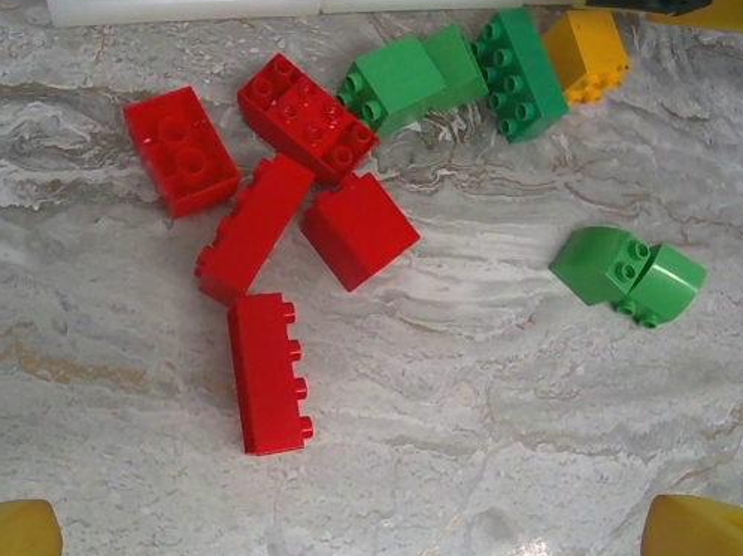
(1) If a tool sweeps the red block at [188, 163] rightward in the camera image, does the red block at [188, 163] get closer to the orange lego at [582, 43]?
Solution: yes
(2) Suppose the lens faces north horizontally: is the orange lego at [582, 43] more to the east or west of the image centre?
Solution: east
(3) Which way do you tap the red block at [188, 163], right or left in this view, to open the gap between it and the green brick at [527, 99]?
Solution: left
